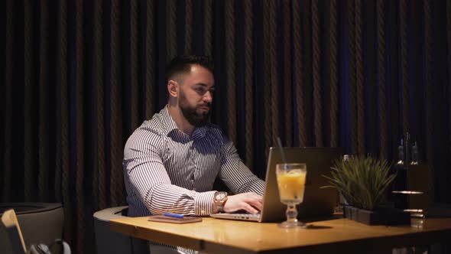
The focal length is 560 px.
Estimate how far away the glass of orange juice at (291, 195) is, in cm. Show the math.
Opposite edges: (291, 163), (291, 228)
Physical size ≈ 20.7 cm
Size in pixels = 228 - 163 = 65 px
Depth = focal length · physical size / size in pixels = 560 · 20.7 / 65 = 178.3 cm
